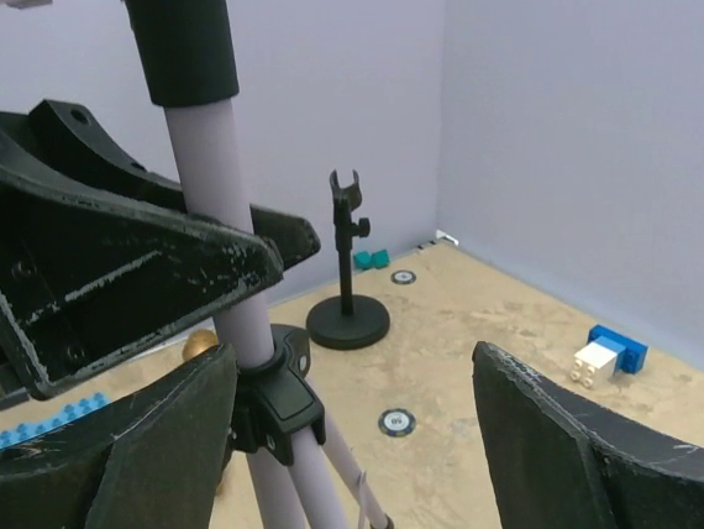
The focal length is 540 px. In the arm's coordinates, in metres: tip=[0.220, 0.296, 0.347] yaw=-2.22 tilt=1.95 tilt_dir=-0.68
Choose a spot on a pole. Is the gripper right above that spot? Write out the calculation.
Pole: pixel (219, 172)
Where the gripper would land: below the image
Error right in the image ≈ -0.036 m
Error up in the image ≈ 0.041 m
Image right, in the arm's axes = (cos(yaw), sin(yaw)) = (cos(-2.22), sin(-2.22)) = (-0.605, -0.797)
Image up, in the arm's axes = (-sin(yaw), cos(yaw)) = (0.797, -0.605)
Move = error right × image right + error up × image up = -0.036 × (-0.605, -0.797) + 0.041 × (0.797, -0.605) = (0.054, 0.004) m
Goal = tip + move = (0.220, 0.296) + (0.054, 0.004) = (0.274, 0.300) m
Length of the move = √(0.054² + 0.004²) = 0.054 m
Lined up (within 0.02 m)? 0.054 ≥ 0.02, so no
